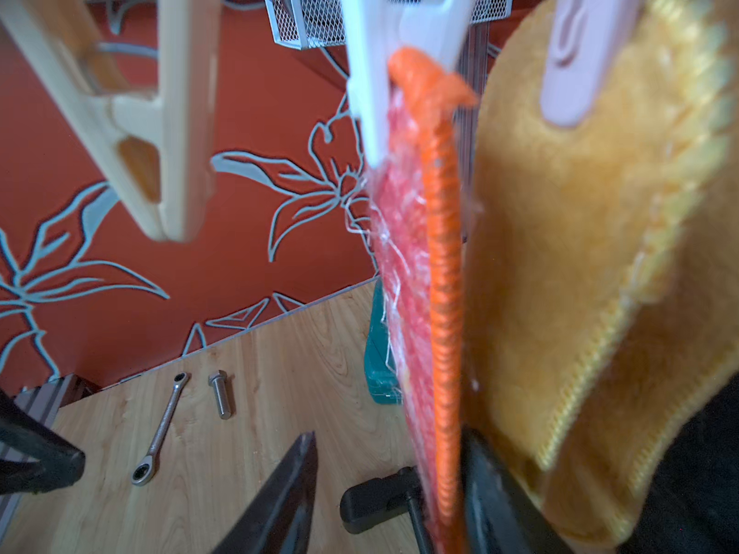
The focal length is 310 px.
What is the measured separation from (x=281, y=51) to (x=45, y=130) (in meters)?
0.28

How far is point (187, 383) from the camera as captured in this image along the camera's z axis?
46.0cm

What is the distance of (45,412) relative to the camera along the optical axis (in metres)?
0.46

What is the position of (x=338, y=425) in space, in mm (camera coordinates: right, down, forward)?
(-35, 164, 374)

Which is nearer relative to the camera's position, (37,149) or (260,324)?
(37,149)

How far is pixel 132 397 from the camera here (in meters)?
0.46

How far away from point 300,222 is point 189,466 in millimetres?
341

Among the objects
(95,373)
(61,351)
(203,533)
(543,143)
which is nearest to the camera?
(543,143)

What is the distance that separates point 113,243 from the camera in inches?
17.68

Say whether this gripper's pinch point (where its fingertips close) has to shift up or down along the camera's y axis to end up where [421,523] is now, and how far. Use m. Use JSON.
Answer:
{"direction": "down", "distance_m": 0.152}

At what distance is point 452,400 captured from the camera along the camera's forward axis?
0.08 m

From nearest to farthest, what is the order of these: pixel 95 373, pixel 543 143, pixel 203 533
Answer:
pixel 543 143 < pixel 203 533 < pixel 95 373

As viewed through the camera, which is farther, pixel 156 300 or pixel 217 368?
pixel 156 300

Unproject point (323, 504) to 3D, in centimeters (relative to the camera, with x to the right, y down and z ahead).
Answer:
(-4.4, 20.9, 31.5)

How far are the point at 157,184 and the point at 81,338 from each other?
1.892ft

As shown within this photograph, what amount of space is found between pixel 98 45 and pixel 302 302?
1.821 feet

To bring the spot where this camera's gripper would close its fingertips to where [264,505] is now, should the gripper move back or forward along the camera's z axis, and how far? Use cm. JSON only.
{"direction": "back", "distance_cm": 2.7}

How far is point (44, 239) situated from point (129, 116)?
1.656 feet

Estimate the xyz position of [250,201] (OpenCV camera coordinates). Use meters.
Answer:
(-0.181, -0.110, 0.487)

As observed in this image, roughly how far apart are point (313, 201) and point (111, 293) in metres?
0.32

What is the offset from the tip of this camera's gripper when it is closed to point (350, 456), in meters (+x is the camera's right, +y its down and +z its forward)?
(-0.027, 0.134, 0.250)

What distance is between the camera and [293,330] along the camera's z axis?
1.666 feet

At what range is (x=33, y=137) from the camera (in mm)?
368

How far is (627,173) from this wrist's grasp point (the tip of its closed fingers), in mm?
89

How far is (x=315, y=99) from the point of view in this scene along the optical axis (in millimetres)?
451

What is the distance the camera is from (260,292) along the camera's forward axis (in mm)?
570
